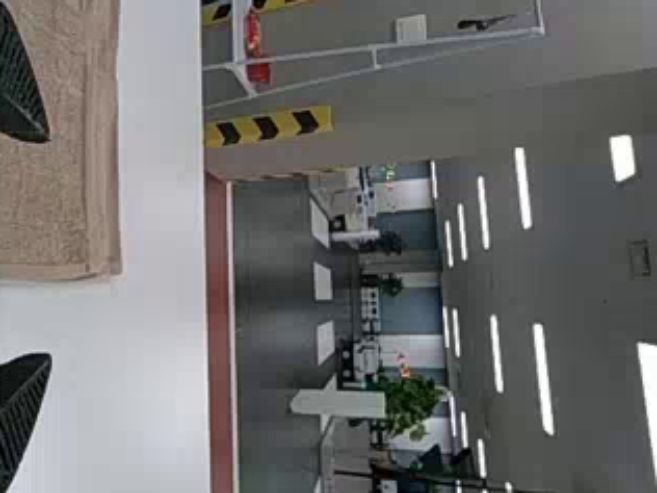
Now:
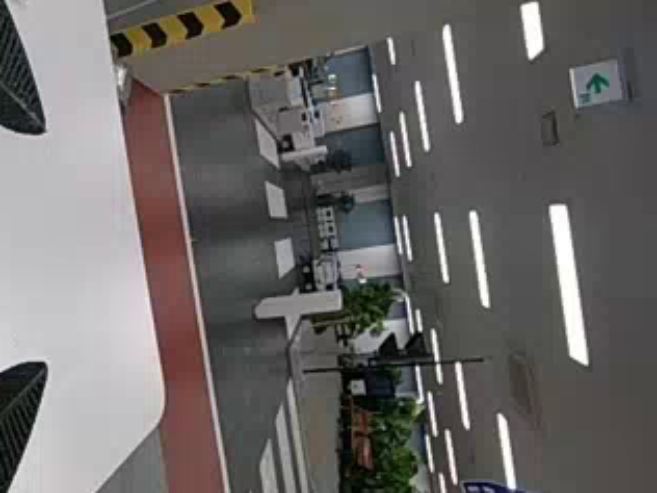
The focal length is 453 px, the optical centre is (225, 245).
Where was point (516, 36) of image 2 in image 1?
[604, 159]
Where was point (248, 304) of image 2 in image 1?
[283, 393]
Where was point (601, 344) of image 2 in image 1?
out of view
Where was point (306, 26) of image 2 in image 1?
[384, 137]
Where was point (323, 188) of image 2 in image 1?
[370, 268]
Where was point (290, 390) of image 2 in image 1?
[317, 489]
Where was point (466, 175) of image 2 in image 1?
[531, 283]
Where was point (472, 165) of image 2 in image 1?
[539, 274]
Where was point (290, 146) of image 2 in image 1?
[341, 226]
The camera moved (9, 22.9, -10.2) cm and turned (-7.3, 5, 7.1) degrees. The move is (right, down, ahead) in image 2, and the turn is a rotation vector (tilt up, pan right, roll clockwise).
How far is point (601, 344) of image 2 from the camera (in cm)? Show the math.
In image 1: out of view, so can't triangulate
Estimated depth ≈ 320.6 cm
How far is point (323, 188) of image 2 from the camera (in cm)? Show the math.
In image 1: (370, 268)
Lens distortion: small
Corrected for the turn = (370, 268) rotated by (7.3, -5, -7.1) degrees = (326, 195)
Disparity in y = 195 − 188 = 7 px, too small to triangulate
Estimated depth ≈ 1121.9 cm
